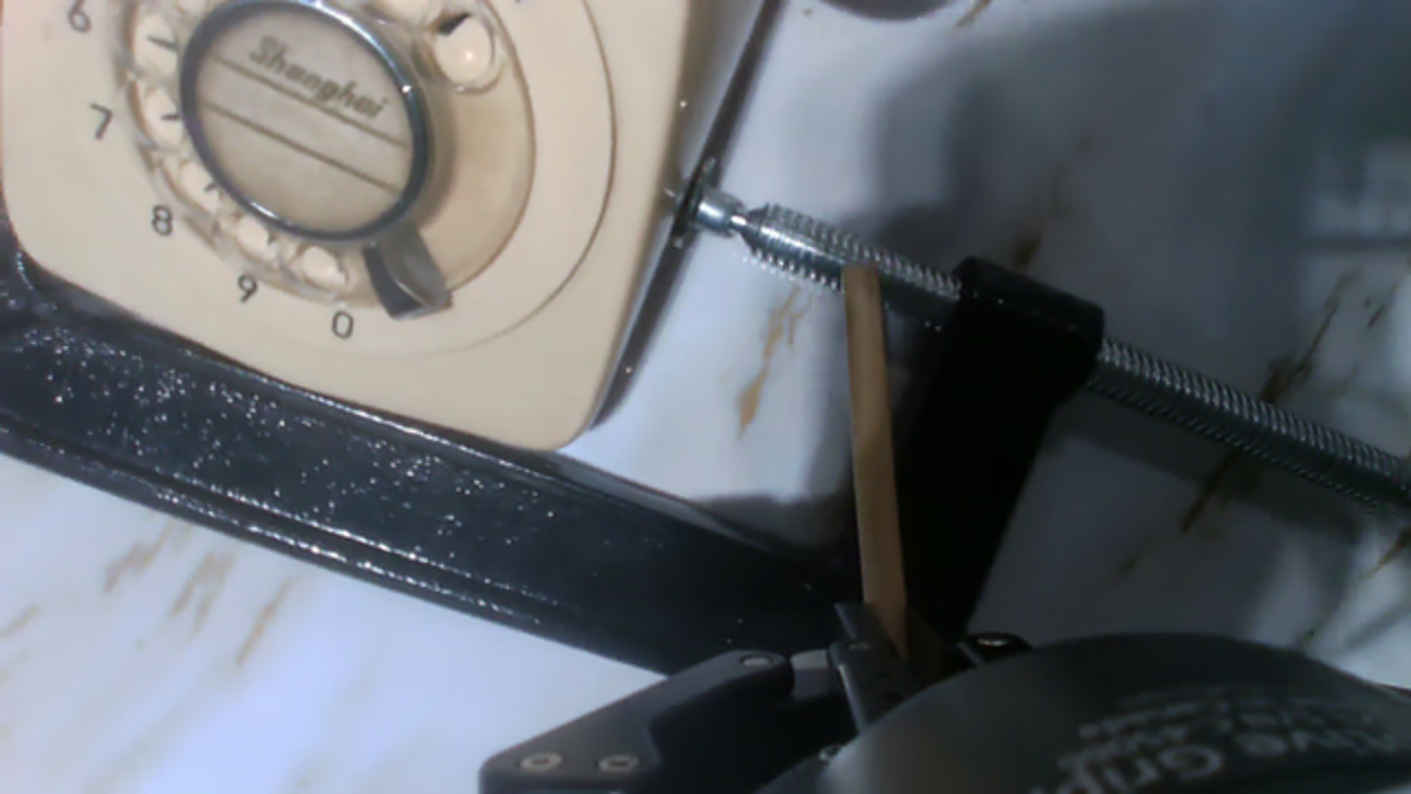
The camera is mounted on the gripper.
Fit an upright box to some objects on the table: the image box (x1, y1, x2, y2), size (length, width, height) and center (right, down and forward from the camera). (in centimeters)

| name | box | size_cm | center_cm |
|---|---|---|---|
| black metal clamp | [897, 258, 1105, 640] | [9.7, 3.8, 2.9] | [7.0, 1.5, 27.1] |

